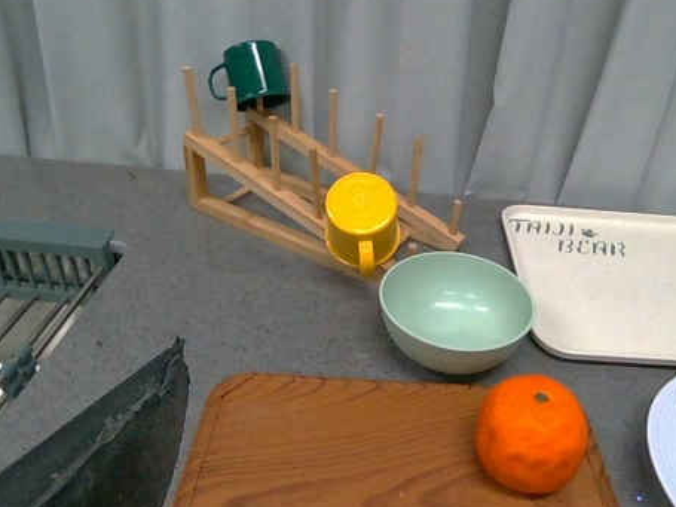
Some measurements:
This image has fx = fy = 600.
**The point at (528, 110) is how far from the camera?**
~715mm.

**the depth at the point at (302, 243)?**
~664mm.

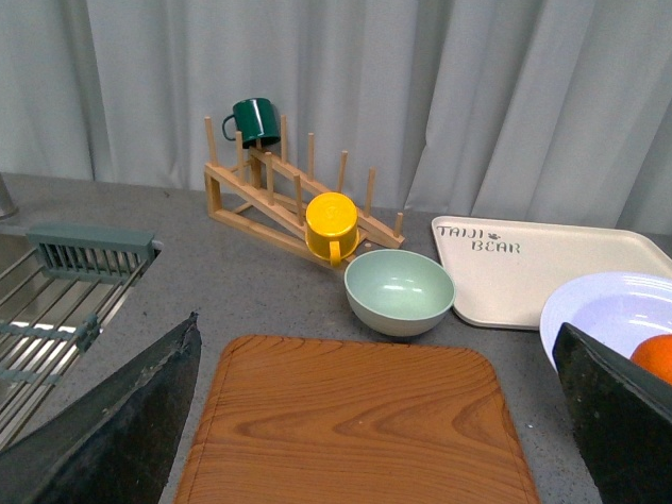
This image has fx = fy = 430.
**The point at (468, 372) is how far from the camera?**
~464mm.

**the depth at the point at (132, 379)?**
~75mm.

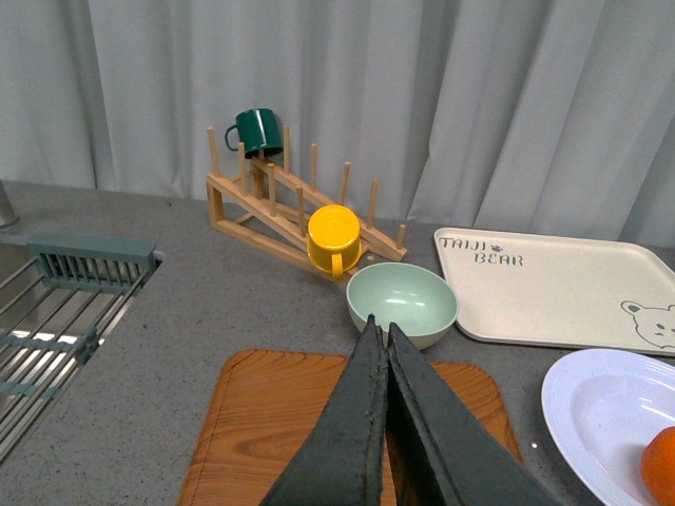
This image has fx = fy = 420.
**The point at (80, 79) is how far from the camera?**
~727mm.

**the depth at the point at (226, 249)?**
~682mm.

